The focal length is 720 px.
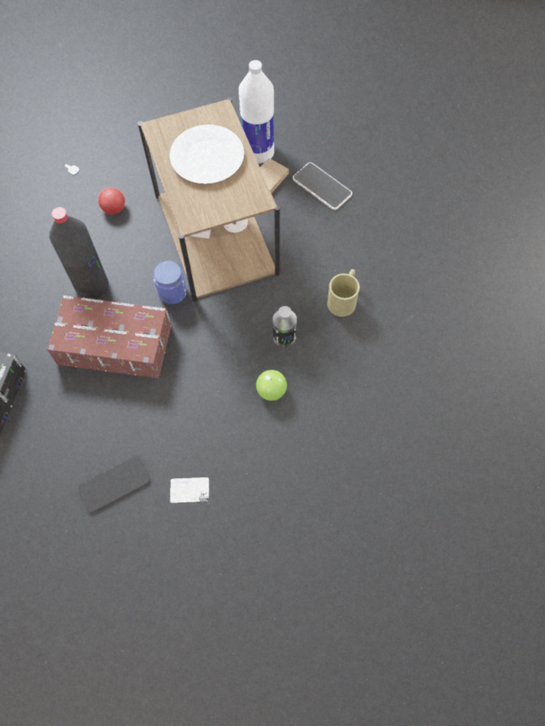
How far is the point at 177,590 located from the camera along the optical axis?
1.564 metres

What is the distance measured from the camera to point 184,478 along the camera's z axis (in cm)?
166.6

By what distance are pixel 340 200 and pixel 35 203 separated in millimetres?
838

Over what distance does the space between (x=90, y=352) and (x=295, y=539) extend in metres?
0.643

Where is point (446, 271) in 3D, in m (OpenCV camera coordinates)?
(0.453, -0.240, 1.893)

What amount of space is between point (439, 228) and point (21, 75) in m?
1.333

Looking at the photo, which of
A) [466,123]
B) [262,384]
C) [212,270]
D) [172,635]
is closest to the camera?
[172,635]

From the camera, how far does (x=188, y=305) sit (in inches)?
73.09

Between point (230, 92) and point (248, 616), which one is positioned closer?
point (248, 616)

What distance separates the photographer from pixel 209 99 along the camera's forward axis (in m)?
2.145

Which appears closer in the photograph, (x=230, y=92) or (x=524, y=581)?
(x=524, y=581)

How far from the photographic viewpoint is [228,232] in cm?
193.7

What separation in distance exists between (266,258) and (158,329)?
1.197ft

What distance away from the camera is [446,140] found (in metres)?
2.074

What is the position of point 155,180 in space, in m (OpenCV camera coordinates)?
(-0.311, -0.486, 1.928)

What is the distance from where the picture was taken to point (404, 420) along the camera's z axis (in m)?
1.723

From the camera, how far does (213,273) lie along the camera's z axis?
1.885 metres
